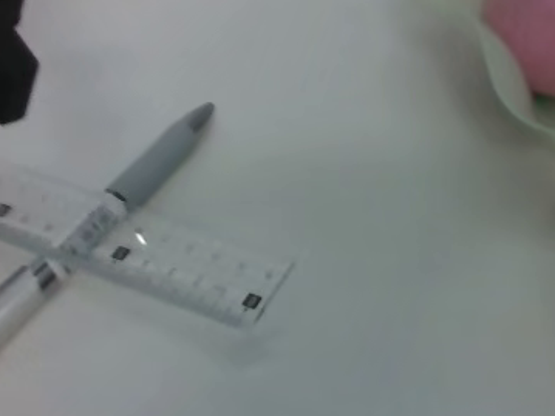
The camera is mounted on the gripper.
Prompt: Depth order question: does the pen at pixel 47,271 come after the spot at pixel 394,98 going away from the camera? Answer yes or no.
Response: no

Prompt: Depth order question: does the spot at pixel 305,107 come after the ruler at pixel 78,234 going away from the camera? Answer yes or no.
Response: yes

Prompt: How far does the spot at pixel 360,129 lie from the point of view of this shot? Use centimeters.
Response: 35.6 cm

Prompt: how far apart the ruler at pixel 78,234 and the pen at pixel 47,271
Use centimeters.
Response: 1.6 cm

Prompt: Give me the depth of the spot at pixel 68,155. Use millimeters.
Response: 353 mm

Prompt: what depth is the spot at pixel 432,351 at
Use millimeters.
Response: 294 mm

